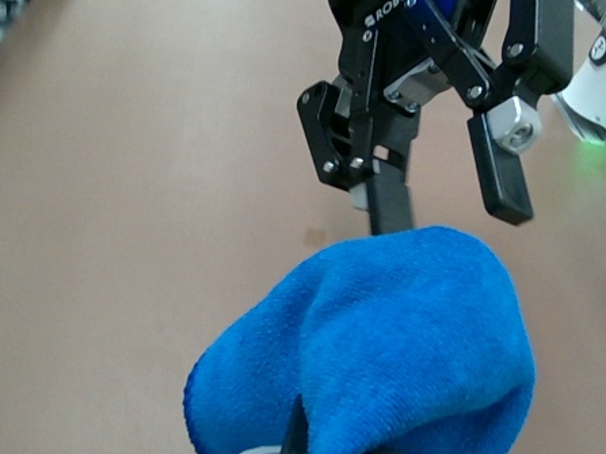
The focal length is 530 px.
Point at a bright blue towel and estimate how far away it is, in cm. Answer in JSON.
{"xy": [397, 336], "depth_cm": 15.2}
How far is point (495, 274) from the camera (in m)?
0.173
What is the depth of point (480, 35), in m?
0.249
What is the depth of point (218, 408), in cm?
18.2
